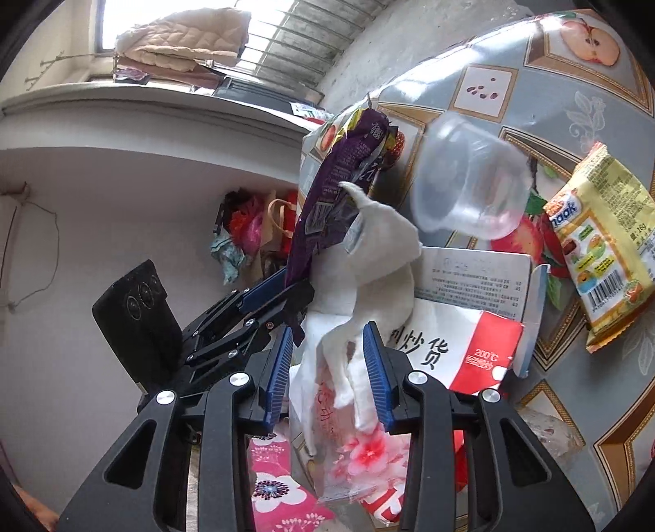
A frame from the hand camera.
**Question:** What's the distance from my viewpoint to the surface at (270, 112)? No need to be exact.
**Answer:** 1.03 meters

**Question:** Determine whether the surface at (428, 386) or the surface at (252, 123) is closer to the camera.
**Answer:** the surface at (428, 386)

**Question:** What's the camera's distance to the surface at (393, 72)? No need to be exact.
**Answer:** 0.98 meters

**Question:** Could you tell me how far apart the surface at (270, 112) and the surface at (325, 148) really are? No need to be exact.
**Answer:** 0.84 meters

